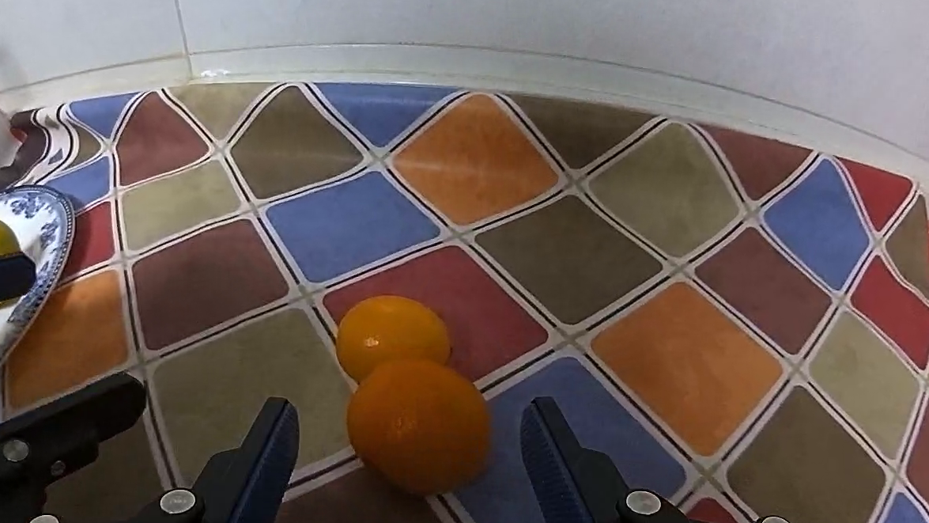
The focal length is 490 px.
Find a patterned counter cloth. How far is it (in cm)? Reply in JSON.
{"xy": [729, 311], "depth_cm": 18.9}
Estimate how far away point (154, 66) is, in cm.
30.0
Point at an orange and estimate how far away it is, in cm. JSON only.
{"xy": [417, 422], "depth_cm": 12.3}
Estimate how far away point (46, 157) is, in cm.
32.4
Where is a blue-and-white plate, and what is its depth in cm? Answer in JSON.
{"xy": [39, 214], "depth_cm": 24.7}
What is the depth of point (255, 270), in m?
0.217
